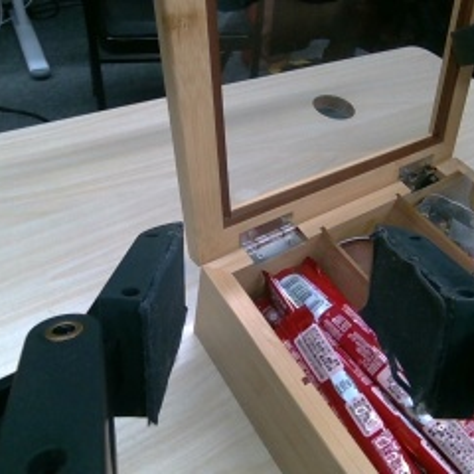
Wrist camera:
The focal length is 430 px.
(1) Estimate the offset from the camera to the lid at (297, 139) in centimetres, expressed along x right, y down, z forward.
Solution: (3.1, -5.6, 24.7)
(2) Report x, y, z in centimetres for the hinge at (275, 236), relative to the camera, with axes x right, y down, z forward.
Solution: (1.9, -0.1, 25.3)
